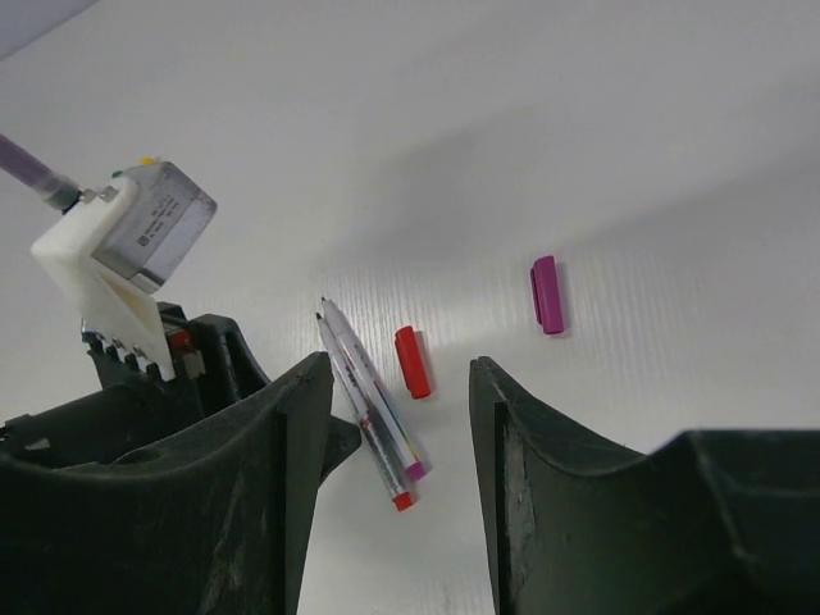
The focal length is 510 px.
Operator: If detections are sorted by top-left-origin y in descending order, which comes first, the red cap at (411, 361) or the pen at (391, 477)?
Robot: the pen
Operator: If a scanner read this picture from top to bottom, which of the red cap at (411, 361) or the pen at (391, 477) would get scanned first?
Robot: the red cap
